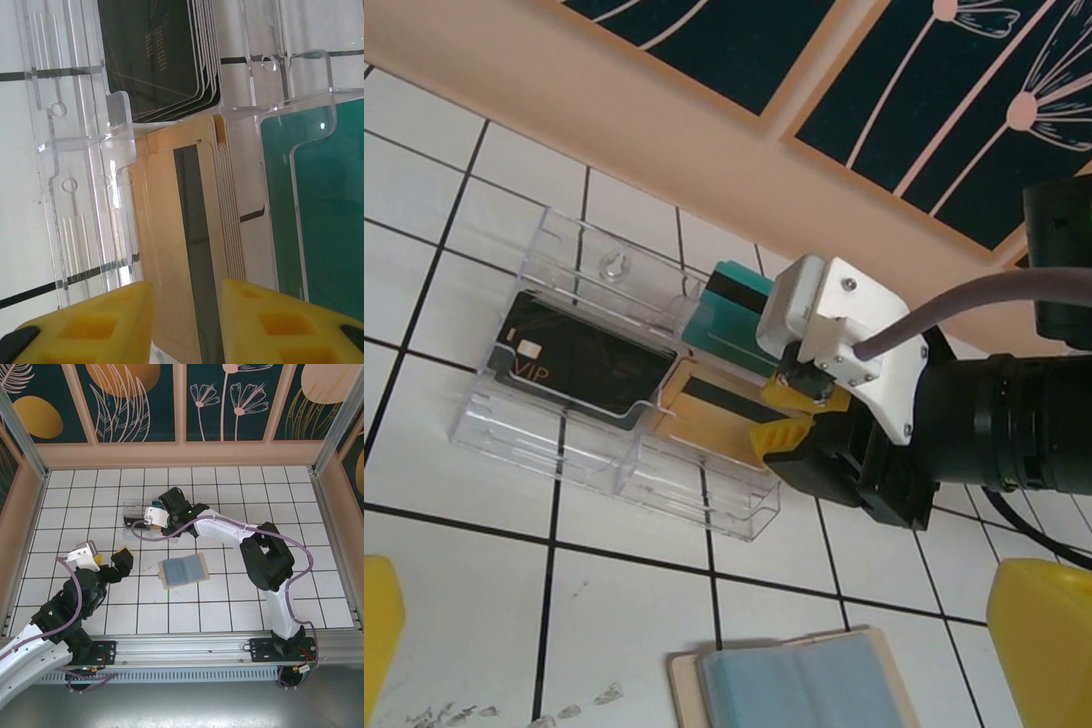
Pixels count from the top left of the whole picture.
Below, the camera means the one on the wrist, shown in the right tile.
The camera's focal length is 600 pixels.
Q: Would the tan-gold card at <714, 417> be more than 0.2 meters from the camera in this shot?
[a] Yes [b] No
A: a
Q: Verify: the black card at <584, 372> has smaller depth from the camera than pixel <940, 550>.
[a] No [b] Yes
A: b
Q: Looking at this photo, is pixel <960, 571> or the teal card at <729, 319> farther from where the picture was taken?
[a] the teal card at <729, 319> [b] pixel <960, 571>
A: b
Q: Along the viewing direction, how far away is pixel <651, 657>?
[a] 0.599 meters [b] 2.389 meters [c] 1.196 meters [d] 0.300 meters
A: d
